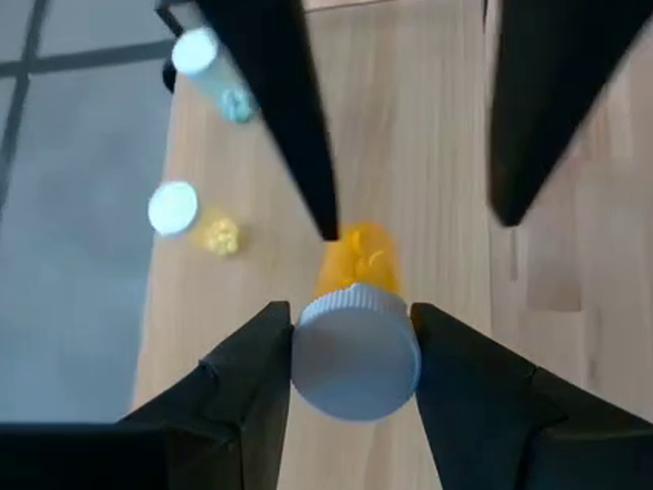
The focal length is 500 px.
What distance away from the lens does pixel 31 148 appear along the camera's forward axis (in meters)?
1.68

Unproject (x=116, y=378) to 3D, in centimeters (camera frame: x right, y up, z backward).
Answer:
(-60.1, -38.1, -140.1)

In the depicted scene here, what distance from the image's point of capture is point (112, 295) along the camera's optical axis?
4.799 ft

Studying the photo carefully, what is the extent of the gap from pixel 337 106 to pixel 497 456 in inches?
9.58

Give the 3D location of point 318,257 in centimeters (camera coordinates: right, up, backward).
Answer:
(-0.4, -0.7, -26.8)

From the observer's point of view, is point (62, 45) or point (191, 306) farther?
point (62, 45)

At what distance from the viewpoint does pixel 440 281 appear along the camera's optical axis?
0.25 metres

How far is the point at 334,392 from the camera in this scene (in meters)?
0.10

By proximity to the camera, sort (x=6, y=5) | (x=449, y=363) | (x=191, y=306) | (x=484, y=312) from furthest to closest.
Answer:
(x=6, y=5) → (x=191, y=306) → (x=484, y=312) → (x=449, y=363)

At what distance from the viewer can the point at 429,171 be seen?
0.26 meters

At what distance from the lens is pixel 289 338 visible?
0.301 feet

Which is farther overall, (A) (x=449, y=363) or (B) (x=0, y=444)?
(A) (x=449, y=363)

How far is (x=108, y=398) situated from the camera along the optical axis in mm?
1393

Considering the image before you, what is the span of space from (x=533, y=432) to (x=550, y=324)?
0.34m

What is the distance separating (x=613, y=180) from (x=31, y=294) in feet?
5.41

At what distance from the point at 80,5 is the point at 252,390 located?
2.12 meters

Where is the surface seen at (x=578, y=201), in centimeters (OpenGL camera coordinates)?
(19.1, 3.3, -38.2)

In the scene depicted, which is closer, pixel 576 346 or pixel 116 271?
pixel 576 346

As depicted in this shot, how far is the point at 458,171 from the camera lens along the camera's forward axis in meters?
0.26

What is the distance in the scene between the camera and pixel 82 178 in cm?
158.9

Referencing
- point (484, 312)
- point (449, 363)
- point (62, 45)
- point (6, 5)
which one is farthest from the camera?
point (6, 5)

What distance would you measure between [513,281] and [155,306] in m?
0.26

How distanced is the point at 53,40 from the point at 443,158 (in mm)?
1971
